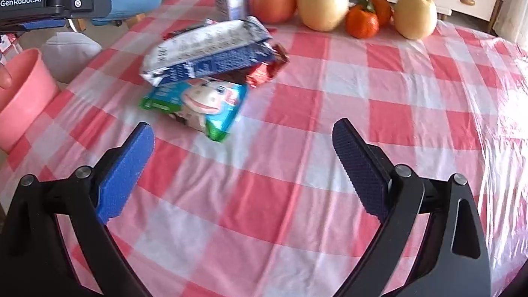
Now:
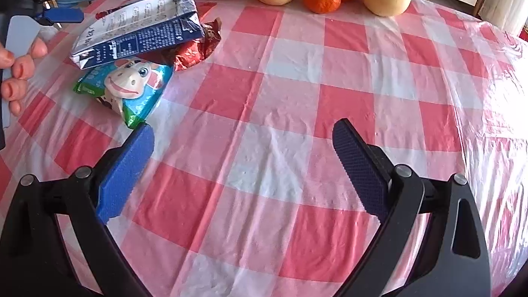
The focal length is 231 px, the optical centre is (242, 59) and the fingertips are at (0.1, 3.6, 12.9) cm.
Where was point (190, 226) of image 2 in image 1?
[275, 222]
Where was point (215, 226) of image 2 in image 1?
[298, 219]
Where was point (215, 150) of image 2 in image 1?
[291, 156]
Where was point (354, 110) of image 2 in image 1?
[397, 119]
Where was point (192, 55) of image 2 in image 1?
[261, 76]
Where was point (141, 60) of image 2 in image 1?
[215, 79]
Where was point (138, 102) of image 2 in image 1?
[219, 117]
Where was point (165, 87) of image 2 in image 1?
[242, 103]
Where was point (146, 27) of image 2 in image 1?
[225, 50]
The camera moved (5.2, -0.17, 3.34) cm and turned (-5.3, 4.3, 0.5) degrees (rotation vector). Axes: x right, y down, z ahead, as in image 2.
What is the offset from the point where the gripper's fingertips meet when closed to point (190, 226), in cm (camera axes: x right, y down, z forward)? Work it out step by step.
Same point in image 1: (275, 222)
Lens distortion: too large to triangulate
Depth ≈ 12.6 cm
Right of the camera ≈ -3.6 cm
Down from the camera ≈ 11.6 cm
Offset = (right, down, depth) − fingertips = (-3.6, 11.6, 12.6) − (0.1, 3.6, 12.9) = (-3.7, 8.0, -0.3) cm
Would the fingertips close on that exact spot? no
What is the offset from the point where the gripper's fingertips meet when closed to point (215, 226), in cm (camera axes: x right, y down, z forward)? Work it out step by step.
Same point in image 1: (298, 219)
Lens distortion: too large to triangulate
Depth ≈ 12.7 cm
Right of the camera ≈ -1.9 cm
Down from the camera ≈ 11.5 cm
Offset = (right, down, depth) − fingertips = (-1.9, 11.5, 12.7) − (0.1, 3.6, 12.9) = (-2.0, 7.9, -0.2) cm
Would the fingertips close on that exact spot? no
